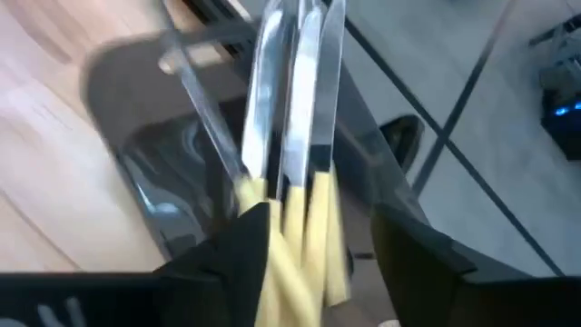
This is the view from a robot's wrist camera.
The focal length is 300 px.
- lateral correction for the knives at (290,181): Left: 0.5 inches
- fingertip approach distance the knives at (290,181): 2.5 inches
